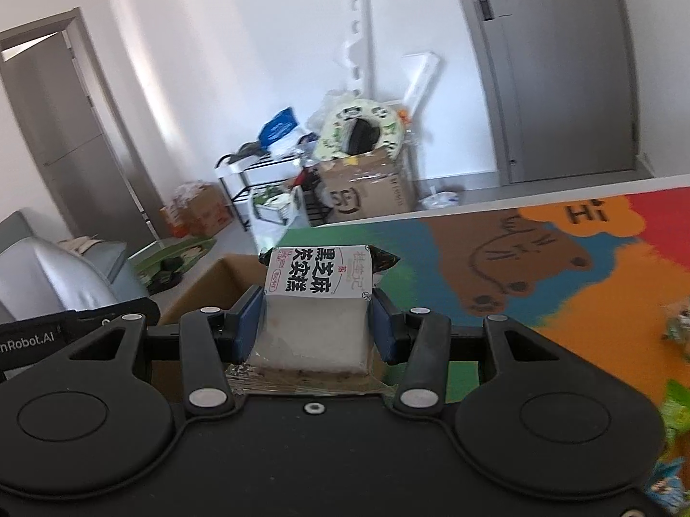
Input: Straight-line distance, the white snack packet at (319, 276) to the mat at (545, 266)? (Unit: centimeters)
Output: 29.8
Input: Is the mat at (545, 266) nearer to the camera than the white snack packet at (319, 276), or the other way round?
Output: white snack packet
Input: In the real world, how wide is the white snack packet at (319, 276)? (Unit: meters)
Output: 0.037
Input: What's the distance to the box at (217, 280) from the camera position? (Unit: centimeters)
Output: 32.9
